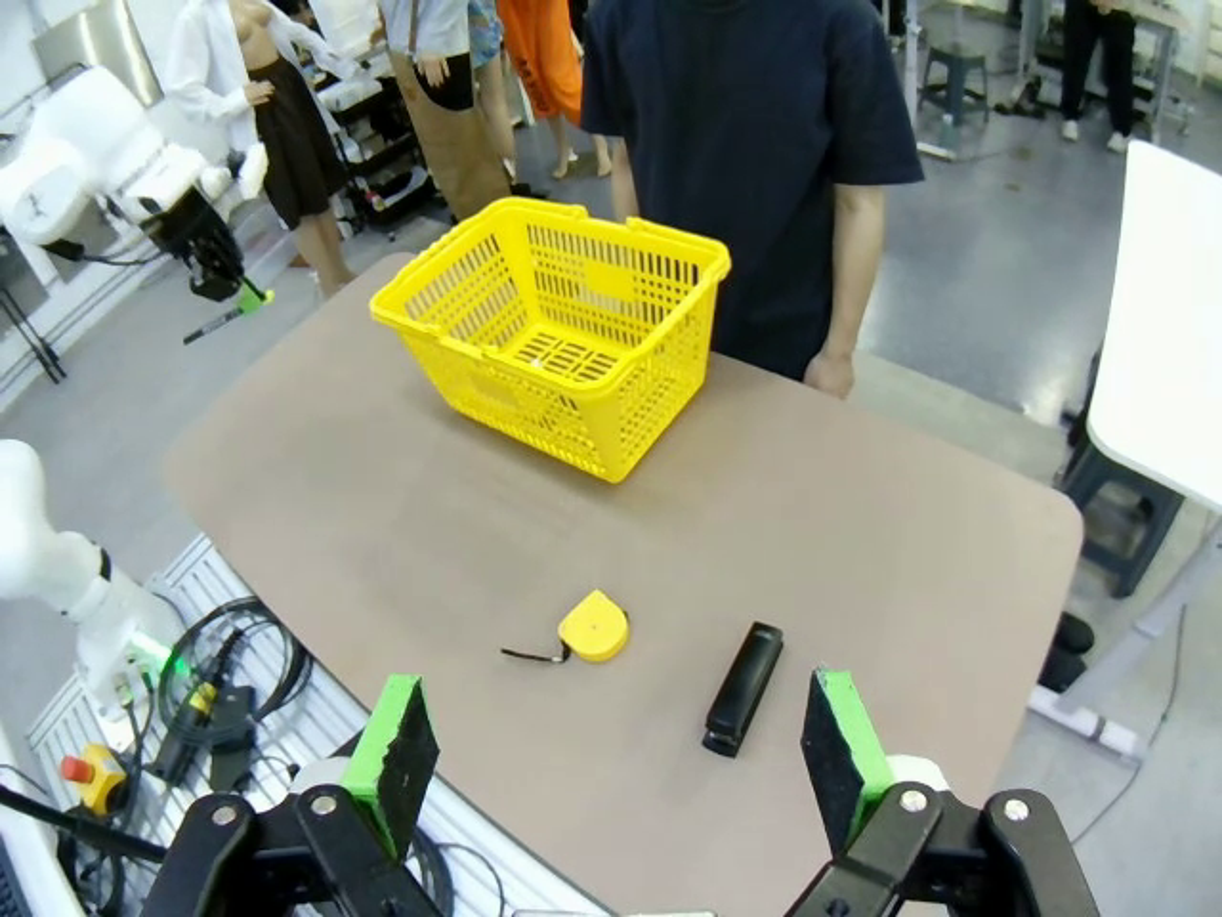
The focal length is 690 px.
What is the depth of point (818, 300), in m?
0.966
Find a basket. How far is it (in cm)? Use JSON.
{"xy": [558, 323], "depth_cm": 94.4}
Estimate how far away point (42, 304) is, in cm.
310.0
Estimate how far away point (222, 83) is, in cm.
173.1
